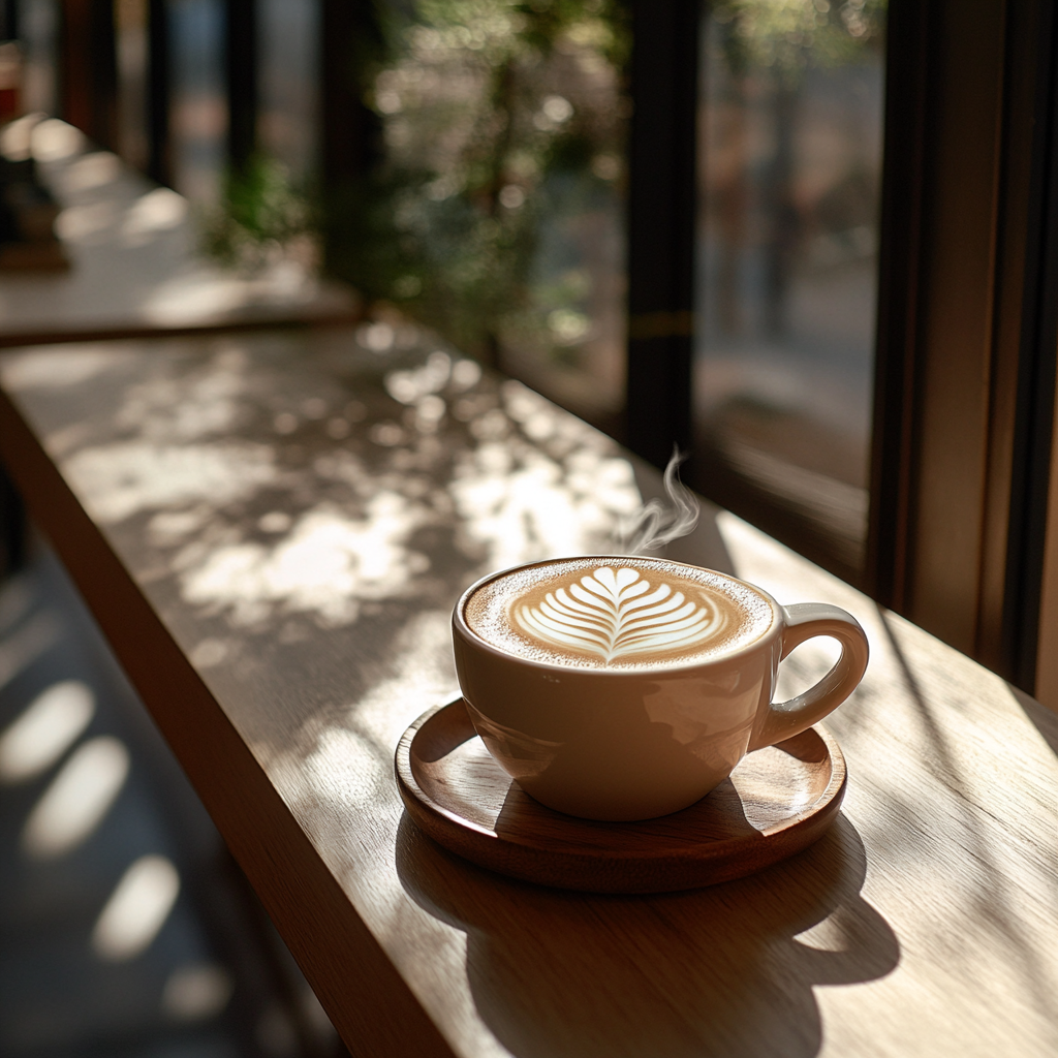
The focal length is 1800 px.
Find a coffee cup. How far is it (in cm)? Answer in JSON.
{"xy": [635, 679], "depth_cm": 55.0}
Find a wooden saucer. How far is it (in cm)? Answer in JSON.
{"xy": [618, 850], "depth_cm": 56.8}
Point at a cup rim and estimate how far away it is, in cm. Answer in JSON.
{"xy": [611, 672], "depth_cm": 55.0}
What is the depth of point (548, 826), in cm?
58.5
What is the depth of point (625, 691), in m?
0.551
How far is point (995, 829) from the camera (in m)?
0.621
